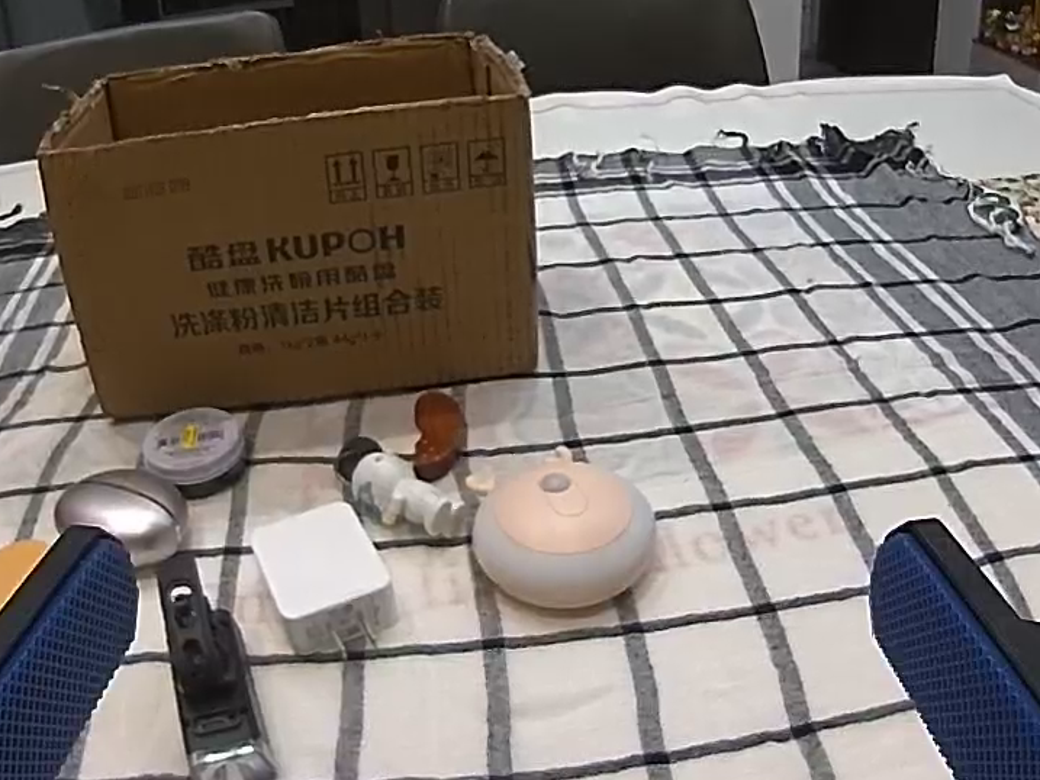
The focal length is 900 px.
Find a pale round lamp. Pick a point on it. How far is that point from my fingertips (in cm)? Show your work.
Where the fingertips would meet: pixel (507, 519), depth ≈ 12.9 cm
Pale round lamp: pixel (563, 534), depth ≈ 31.9 cm
Ahead = object depth - fingertip depth = 31.9 - 12.9 = 19.0 cm
Right of the fingertips ≈ 2.2 cm
Down from the fingertips ≈ 6.0 cm
Straight-line distance = sqrt(ahead^2 + right^2 + down^2) = sqrt(19.0^2 + 2.2^2 + 6.0^2) = 20.0 cm
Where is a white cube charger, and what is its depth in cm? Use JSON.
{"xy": [324, 577], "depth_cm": 31.3}
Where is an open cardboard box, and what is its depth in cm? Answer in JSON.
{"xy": [299, 241], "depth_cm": 40.2}
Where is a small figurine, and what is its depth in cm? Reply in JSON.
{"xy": [396, 490], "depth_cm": 35.8}
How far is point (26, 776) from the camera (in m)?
0.073
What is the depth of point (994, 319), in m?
0.486
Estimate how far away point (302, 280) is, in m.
0.412
